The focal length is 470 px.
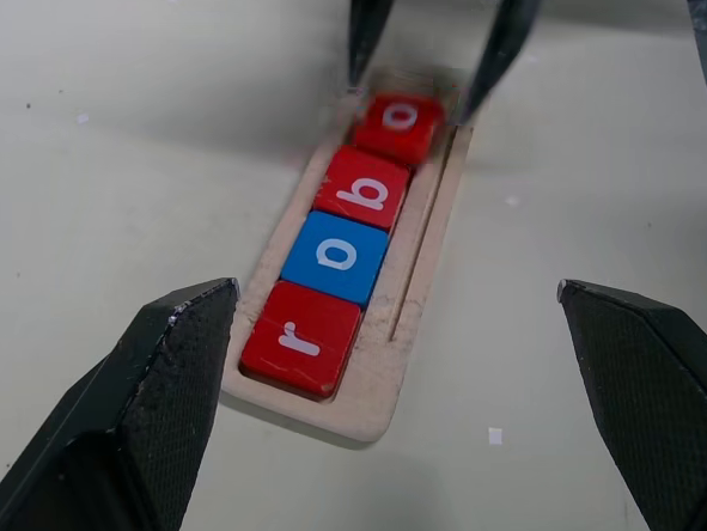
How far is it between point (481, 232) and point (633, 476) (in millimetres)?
115

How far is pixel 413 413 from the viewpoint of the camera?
147 millimetres

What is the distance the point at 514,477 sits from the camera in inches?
5.45

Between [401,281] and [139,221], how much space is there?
97mm

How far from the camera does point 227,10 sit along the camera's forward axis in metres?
0.232

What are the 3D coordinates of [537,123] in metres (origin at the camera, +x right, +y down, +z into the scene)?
(0.083, -0.064, 0.212)

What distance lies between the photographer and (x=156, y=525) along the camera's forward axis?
67 millimetres

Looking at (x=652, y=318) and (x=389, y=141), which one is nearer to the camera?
(x=652, y=318)

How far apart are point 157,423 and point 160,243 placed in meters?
0.113

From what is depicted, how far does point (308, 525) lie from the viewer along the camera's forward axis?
0.129 metres

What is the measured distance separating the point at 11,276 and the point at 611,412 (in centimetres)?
17.7

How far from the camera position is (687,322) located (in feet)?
0.242

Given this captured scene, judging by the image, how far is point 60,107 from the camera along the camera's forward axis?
194 millimetres

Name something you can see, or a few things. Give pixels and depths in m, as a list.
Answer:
- wooden tray [424,273]: 0.168 m

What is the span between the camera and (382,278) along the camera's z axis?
0.164 meters

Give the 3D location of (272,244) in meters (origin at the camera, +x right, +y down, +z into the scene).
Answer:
(-0.029, -0.007, 0.168)

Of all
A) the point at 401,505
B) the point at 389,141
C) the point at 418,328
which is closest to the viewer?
the point at 401,505

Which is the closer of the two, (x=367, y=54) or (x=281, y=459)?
(x=281, y=459)
